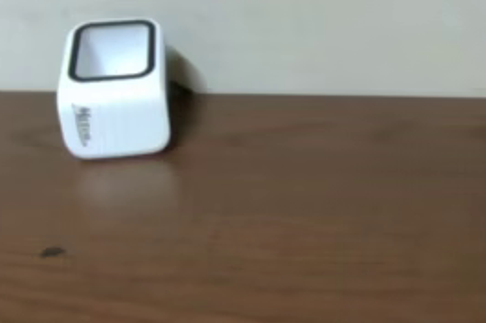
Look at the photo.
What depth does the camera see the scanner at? The camera is 0.483 meters from the scanner.
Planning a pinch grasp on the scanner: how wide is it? I'd put it at 0.086 meters.
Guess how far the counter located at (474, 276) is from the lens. 0.370 meters from the camera.
